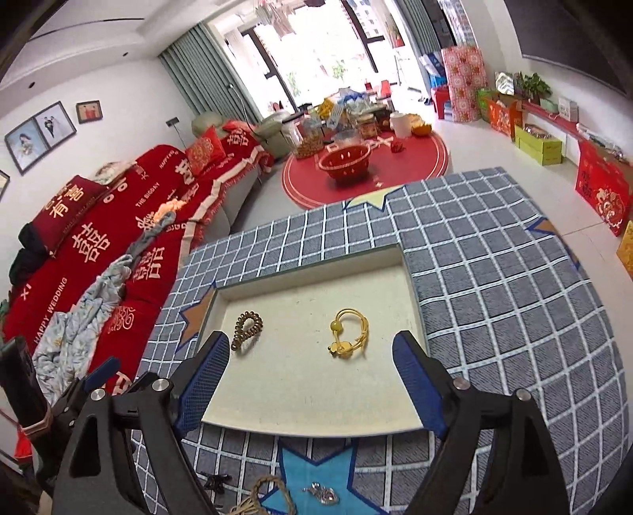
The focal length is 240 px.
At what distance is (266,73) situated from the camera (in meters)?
3.347

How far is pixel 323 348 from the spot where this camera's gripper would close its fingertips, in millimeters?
149

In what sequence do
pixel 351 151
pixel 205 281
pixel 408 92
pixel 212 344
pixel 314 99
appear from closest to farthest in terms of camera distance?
1. pixel 212 344
2. pixel 205 281
3. pixel 351 151
4. pixel 408 92
5. pixel 314 99

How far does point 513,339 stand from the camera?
17.5 centimetres

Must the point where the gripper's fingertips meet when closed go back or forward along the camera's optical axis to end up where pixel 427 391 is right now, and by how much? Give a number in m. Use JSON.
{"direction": "back", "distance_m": 0.057}

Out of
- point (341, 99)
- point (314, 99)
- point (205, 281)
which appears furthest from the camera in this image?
point (314, 99)

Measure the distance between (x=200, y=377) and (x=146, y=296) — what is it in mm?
1050

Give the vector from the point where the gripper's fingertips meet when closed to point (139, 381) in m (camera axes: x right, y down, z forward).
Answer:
(-0.132, 0.048, 0.009)

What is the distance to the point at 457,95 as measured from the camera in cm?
149.6

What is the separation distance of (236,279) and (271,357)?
0.632 ft

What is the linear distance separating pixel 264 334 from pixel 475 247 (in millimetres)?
306

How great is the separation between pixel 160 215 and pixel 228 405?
1.452 meters

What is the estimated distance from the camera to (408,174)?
649 mm

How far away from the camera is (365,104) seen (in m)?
1.019

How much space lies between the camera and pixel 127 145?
64.77 inches

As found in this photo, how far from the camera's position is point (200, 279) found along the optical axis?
19.50 inches

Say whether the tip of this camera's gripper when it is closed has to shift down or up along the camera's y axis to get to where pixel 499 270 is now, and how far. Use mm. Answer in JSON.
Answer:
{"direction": "up", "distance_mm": 37}

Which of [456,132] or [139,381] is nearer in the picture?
[139,381]

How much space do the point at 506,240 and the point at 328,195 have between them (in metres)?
0.573

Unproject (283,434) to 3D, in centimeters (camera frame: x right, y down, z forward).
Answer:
(-2.4, 14.9, 18.5)

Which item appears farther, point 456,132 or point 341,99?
point 456,132

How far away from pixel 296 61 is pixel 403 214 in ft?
15.245

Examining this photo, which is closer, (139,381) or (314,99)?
(139,381)

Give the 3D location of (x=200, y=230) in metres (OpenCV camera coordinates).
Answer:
(-0.593, -0.220, 1.218)

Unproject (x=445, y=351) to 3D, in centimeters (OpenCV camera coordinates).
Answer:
(13.5, 8.1, 20.6)

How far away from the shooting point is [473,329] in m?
0.207

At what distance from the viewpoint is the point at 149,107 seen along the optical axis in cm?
190.6
